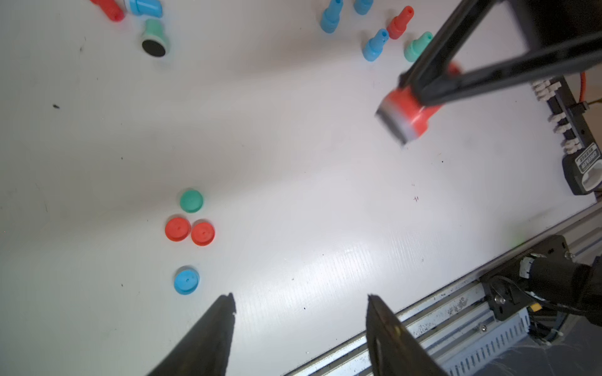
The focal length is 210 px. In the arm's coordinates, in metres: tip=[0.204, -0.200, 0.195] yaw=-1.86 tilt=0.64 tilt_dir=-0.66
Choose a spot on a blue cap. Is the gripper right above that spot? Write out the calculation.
Blue cap: pixel (187, 278)
Going straight down, the gripper lands at: (262, 248)
Gap right in the picture ≈ -0.088 m
Gap up in the picture ≈ -0.030 m
Picture right, in the arm's axes = (cos(yaw), sin(yaw)) = (cos(-1.86), sin(-1.86)) = (-0.285, -0.958)
Picture up, in the arm's axes = (-sin(yaw), cos(yaw)) = (0.958, -0.285)
Move = gap right × picture right + gap up × picture up = -0.088 × (-0.285, -0.958) + (-0.030) × (0.958, -0.285) = (-0.004, 0.093) m
Goal = tip + move = (0.204, -0.200) + (-0.004, 0.093) = (0.200, -0.107) m
Distance to move = √((-0.004)² + 0.093²) = 0.093 m
Lined up (within 0.02 m)? 0.093 ≥ 0.02, so no
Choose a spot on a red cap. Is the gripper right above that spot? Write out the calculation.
Red cap: pixel (178, 226)
Going straight down, the gripper lands at: (262, 248)
Gap right in the picture ≈ -0.099 m
Gap up in the picture ≈ 0.027 m
Picture right, in the arm's axes = (cos(yaw), sin(yaw)) = (cos(-1.86), sin(-1.86)) = (-0.285, -0.958)
Picture up, in the arm's axes = (-sin(yaw), cos(yaw)) = (0.958, -0.285)
Move = gap right × picture right + gap up × picture up = -0.099 × (-0.285, -0.958) + 0.027 × (0.958, -0.285) = (0.054, 0.087) m
Goal = tip + move = (0.204, -0.200) + (0.054, 0.087) = (0.258, -0.113) m
Distance to move = √(0.054² + 0.087²) = 0.102 m
Lined up (within 0.02 m)? 0.102 ≥ 0.02, so no
